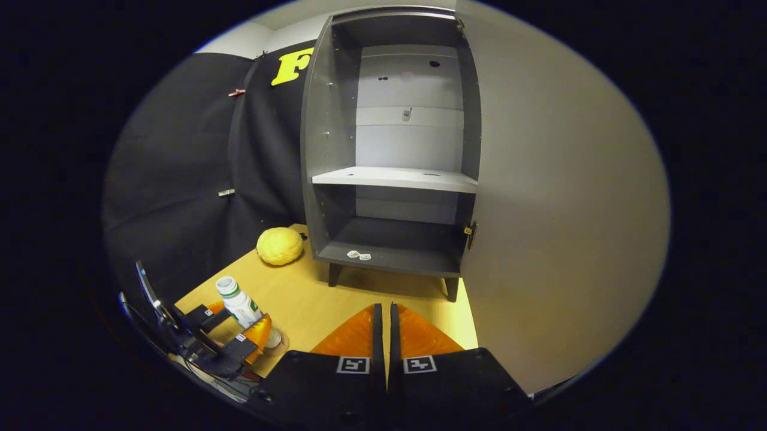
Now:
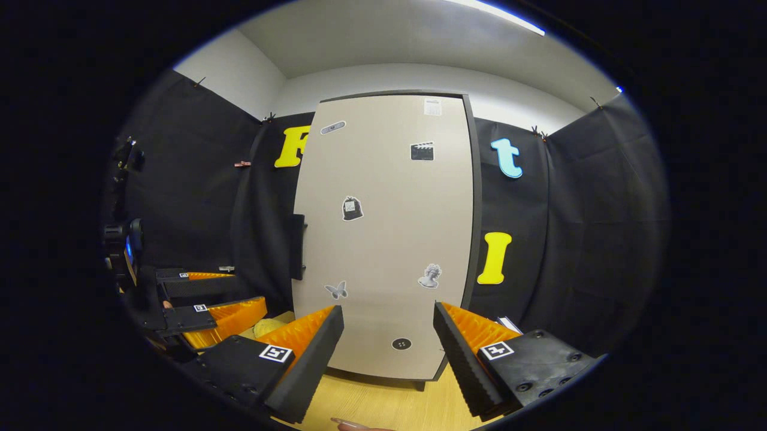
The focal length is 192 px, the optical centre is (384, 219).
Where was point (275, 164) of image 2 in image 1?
[272, 83]
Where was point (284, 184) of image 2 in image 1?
[286, 98]
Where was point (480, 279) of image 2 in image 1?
hidden
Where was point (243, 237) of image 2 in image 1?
[243, 159]
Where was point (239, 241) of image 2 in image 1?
[239, 164]
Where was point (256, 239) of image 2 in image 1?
[257, 157]
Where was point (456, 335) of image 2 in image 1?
on the gripper
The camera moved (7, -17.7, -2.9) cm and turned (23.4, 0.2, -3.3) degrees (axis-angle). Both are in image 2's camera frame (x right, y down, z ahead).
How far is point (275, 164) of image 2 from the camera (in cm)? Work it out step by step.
Match in image 1: (272, 83)
Lens distortion: too large to triangulate
Depth ≈ 91.9 cm
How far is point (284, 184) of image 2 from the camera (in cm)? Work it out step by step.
Match in image 1: (286, 98)
Lens distortion: too large to triangulate
Depth ≈ 88.6 cm
